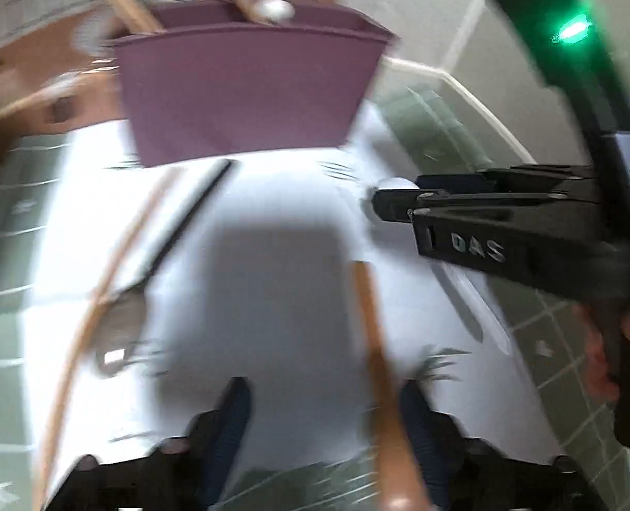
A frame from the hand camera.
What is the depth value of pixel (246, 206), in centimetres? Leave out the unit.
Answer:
19.7
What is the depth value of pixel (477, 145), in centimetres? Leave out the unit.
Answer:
25.7
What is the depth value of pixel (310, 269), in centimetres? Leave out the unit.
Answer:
17.9
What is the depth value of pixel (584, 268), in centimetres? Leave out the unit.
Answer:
6.2
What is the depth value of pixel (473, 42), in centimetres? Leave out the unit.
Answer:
25.2
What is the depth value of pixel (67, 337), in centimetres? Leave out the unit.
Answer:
12.5
